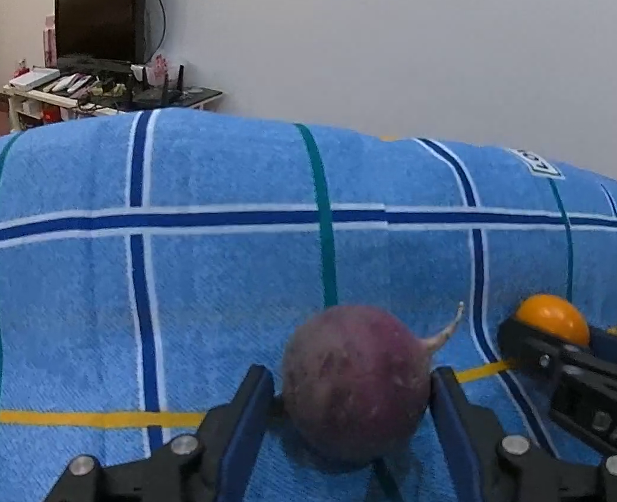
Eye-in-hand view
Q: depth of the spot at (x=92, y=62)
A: 1326 mm
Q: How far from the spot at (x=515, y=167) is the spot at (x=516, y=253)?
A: 57 mm
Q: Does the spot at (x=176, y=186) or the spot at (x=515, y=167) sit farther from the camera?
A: The spot at (x=515, y=167)
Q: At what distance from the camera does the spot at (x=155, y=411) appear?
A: 117 mm
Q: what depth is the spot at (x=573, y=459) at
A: 115 mm
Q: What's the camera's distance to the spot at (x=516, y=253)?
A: 171 mm
